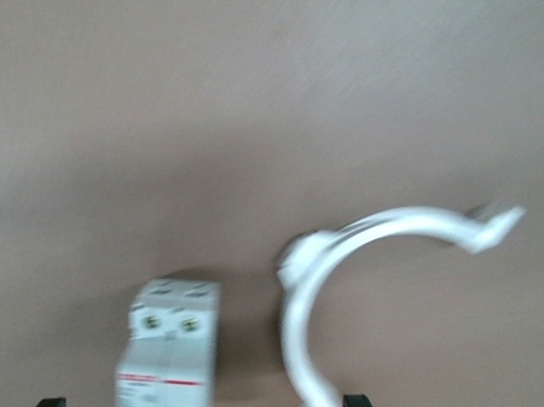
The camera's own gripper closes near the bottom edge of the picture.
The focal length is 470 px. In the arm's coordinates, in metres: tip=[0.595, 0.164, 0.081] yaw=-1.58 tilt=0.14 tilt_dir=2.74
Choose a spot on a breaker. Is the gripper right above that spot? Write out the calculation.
Breaker: at (167, 389)
Spot straight below the gripper: (218, 334)
Offset right in the image ≈ -0.020 m
Offset up in the image ≈ -0.012 m
Image right, in the arm's axes = (cos(yaw), sin(yaw)) = (cos(-1.58), sin(-1.58)) = (-0.009, -1.000)
Image up, in the arm's axes = (-sin(yaw), cos(yaw)) = (1.000, -0.009)
Move = offset right · image right + offset up · image up = -0.020 · (-0.009, -1.000) + (-0.012) · (1.000, -0.009) = (-0.012, 0.020) m
New position = tip + move = (0.595, 0.164) + (-0.012, 0.020) = (0.583, 0.184) m
Distance to move = √((-0.012)² + 0.020²) = 0.023 m
Lined up (within 0.02 m)? 0.023 ≥ 0.02, so no
